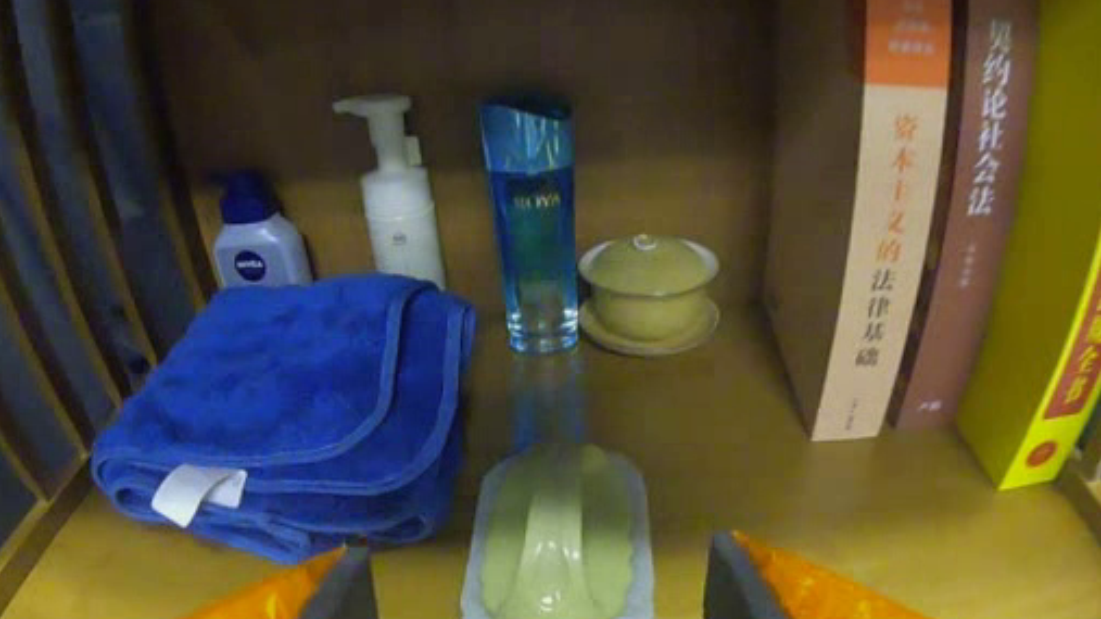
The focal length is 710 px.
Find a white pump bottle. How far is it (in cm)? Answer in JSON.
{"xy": [394, 190], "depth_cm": 44.5}
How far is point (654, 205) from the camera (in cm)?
47.6
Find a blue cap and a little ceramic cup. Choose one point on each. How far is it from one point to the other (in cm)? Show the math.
Blue cap: pixel (250, 200), depth: about 45.6 cm
Little ceramic cup: pixel (646, 270), depth: about 42.2 cm
Offset across the image: about 26.5 cm
Depth offset = 45.6 - 42.2 = 3.4 cm
Straight-line distance = sqrt(offset across the image^2 + depth offset^2) = sqrt(26.5^2 + 3.4^2) = 26.7 cm
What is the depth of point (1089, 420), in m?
0.267
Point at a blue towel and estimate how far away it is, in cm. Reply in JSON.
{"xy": [307, 379], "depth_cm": 32.9}
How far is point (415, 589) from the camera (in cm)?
29.1
